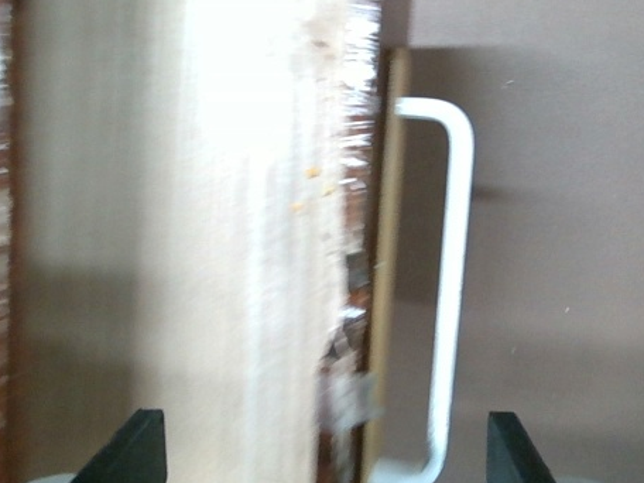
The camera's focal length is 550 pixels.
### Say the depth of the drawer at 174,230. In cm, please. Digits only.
29.4

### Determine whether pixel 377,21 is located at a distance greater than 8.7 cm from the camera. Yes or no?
Yes.

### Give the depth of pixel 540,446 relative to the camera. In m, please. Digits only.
0.353

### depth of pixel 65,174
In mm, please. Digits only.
309

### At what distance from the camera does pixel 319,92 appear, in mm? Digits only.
263

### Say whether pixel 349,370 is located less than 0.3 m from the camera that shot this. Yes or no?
Yes.

